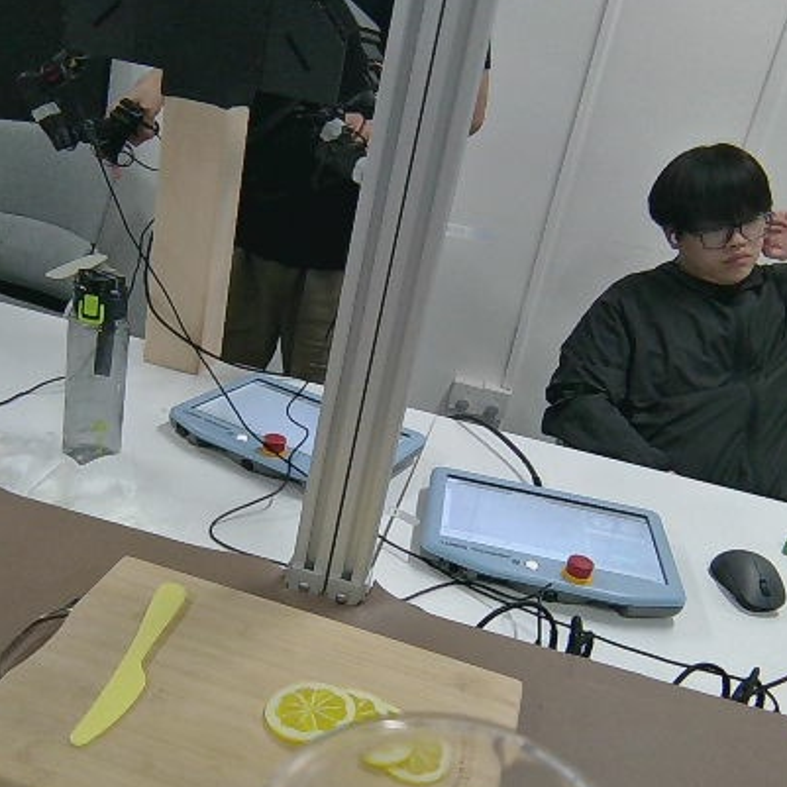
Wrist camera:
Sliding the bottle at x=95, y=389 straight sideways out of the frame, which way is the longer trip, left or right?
Right
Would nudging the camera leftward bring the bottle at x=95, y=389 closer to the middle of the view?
Yes
